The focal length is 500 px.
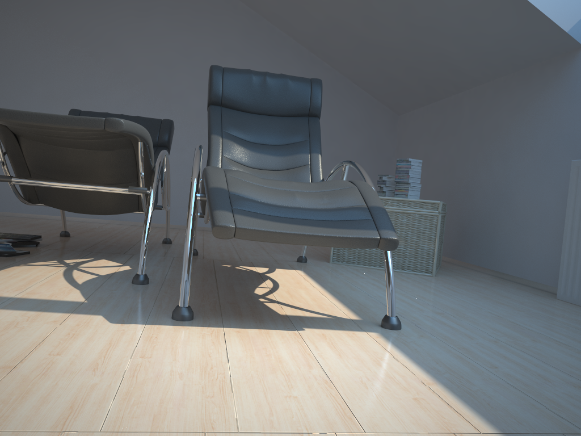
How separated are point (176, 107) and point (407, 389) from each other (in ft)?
15.5

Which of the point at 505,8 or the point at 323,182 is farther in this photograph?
the point at 505,8

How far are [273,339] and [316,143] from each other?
5.63 feet

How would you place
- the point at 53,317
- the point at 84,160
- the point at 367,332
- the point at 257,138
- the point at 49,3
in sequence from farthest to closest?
the point at 49,3, the point at 257,138, the point at 84,160, the point at 367,332, the point at 53,317

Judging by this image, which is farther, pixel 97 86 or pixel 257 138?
pixel 97 86

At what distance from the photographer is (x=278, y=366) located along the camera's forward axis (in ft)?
4.38

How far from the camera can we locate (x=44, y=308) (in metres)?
1.71

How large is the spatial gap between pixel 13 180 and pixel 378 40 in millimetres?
3256

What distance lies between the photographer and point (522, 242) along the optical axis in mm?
3437

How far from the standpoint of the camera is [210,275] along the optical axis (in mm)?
2681

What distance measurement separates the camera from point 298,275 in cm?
293

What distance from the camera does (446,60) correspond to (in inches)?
161

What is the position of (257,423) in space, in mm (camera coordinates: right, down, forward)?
(-65, 405, 993)

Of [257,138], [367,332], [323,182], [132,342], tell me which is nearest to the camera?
[132,342]

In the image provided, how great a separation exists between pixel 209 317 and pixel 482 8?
270 cm

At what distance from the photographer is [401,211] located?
136 inches

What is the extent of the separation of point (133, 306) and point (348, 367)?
87 cm

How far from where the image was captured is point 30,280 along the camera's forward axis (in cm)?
214

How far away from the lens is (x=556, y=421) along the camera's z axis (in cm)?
113

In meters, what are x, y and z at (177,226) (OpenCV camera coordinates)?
(-1.23, 0.09, 5.50)

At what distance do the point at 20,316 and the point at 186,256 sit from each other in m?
0.55

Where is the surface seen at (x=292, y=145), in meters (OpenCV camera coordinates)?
(0.01, -0.44, 3.06)

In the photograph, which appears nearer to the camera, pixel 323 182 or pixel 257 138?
pixel 323 182
